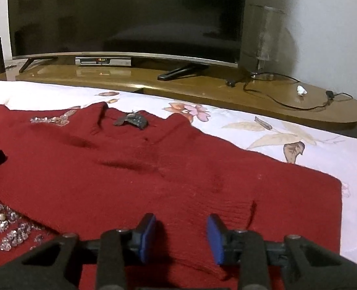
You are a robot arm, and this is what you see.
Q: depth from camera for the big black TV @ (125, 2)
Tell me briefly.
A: 30.0 inches from the camera.
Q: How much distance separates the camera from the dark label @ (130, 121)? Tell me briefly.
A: Roughly 11.3 inches.
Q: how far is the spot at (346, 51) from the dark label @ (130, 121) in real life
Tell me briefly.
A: Best guess: 40.0 inches.
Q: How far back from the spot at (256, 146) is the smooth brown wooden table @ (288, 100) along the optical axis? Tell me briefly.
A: Around 18.3 inches, I think.
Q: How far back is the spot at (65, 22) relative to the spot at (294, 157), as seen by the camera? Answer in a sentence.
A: The spot at (65, 22) is farther by 24.2 inches.
